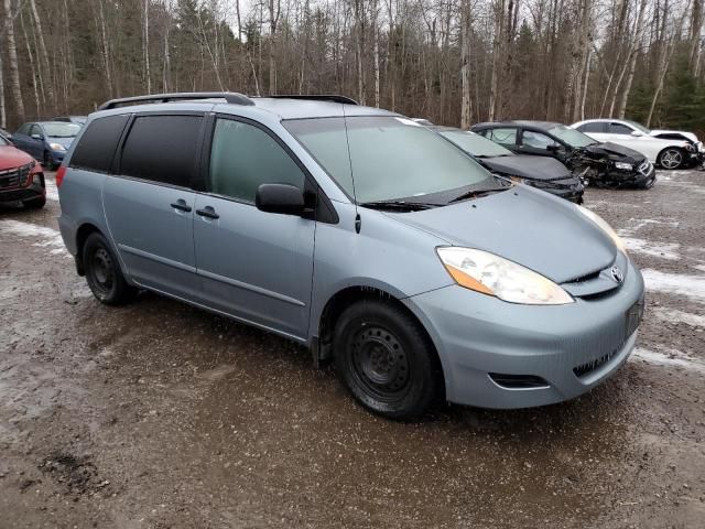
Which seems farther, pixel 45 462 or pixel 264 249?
pixel 264 249

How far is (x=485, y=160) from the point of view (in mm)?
8773

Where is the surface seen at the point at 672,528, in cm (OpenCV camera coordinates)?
(138, 114, 233)

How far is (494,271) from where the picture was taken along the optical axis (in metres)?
2.73

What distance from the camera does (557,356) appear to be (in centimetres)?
261

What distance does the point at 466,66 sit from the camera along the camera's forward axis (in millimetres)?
20438

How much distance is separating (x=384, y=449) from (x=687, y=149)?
1636cm

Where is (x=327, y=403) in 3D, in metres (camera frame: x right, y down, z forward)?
(-0.15, 0.87, 3.34)

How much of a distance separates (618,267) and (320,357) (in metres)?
1.86

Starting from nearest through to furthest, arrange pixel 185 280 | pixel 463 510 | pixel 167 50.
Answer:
pixel 463 510
pixel 185 280
pixel 167 50

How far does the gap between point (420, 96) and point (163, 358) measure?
142 feet

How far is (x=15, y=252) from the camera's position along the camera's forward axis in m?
6.96

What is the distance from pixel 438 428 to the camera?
10.1 ft

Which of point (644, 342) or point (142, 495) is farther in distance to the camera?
point (644, 342)

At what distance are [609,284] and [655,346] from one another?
4.84ft

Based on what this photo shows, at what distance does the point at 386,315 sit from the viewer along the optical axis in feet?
9.52

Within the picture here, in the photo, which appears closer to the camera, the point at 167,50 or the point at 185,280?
the point at 185,280

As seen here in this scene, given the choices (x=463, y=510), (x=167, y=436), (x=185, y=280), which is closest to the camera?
(x=463, y=510)

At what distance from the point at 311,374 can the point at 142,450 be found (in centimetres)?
118

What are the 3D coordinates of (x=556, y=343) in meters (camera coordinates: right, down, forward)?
(0.98, 0.38, 2.59)

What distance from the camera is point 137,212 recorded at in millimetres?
4223

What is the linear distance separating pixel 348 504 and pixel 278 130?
2222mm

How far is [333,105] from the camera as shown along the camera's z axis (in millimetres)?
4152
